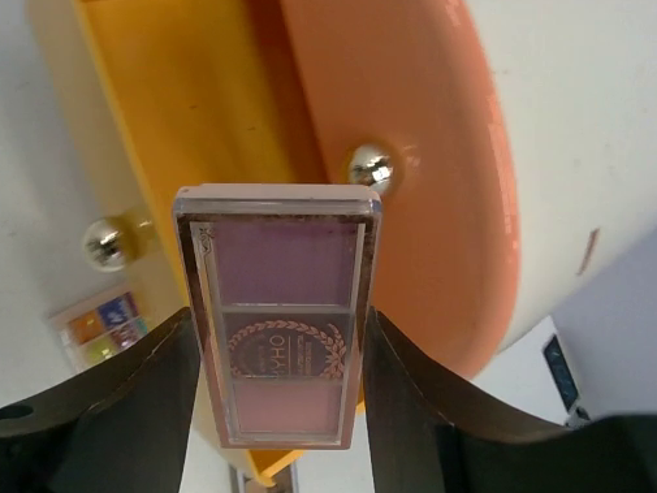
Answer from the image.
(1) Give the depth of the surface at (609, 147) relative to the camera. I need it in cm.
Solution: Close to 19.5cm.
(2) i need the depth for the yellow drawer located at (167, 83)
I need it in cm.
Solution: 24.9cm, roughly.
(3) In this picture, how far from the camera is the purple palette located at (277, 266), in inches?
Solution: Depth: 5.0in.
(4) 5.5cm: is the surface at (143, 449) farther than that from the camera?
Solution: Yep.
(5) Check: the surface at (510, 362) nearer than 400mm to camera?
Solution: Nope.
